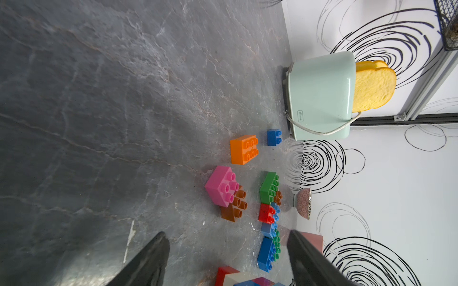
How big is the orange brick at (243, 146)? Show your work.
Real size ≈ 3.5 cm
Edges: (243, 136), (245, 163)
Size in the image = √((245 − 243)² + (163 − 136)²) = 27 px
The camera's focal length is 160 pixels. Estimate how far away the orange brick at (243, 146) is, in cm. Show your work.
Distance from the camera = focal length × real size ÷ size in the image = 160 × 3.5 ÷ 27 = 20.7 cm
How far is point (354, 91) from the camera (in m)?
0.408
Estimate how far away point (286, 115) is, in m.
0.478
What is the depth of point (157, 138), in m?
0.128
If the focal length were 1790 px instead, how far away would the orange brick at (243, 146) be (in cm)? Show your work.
Distance from the camera = focal length × real size ÷ size in the image = 1790 × 3.5 ÷ 27 = 232.0 cm
